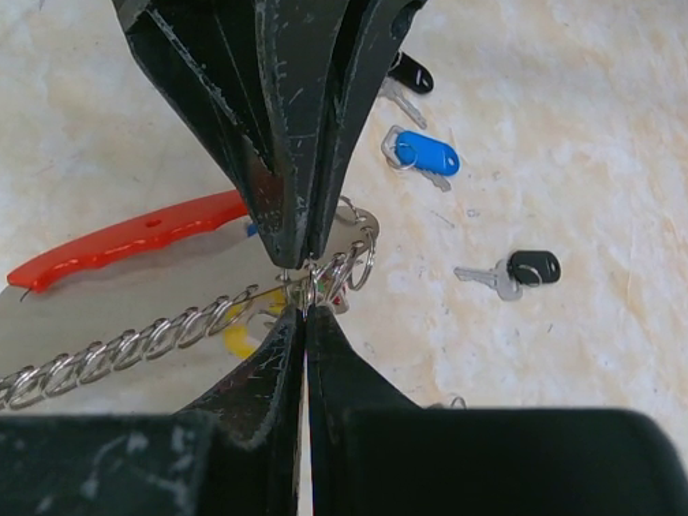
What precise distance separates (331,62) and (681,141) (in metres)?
0.49

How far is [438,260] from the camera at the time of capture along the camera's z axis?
1.045 feet

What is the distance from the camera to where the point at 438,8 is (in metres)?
0.37

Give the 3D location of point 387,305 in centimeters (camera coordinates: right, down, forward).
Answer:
(2.3, 2.6, 29.4)

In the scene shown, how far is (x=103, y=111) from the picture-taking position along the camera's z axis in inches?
9.40

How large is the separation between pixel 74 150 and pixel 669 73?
0.52 metres

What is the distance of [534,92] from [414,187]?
0.15m

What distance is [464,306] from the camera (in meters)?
0.32

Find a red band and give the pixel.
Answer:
(134,240)

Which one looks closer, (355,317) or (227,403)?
(227,403)

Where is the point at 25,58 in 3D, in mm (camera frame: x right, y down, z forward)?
(-141, -88, 227)

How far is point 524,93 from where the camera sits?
0.39 metres

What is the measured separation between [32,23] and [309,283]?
187 mm

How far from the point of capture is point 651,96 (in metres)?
0.48

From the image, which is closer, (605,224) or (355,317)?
(355,317)

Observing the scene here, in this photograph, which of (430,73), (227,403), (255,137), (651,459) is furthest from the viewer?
(430,73)

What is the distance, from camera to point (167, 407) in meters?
0.23

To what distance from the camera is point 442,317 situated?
1.019 ft
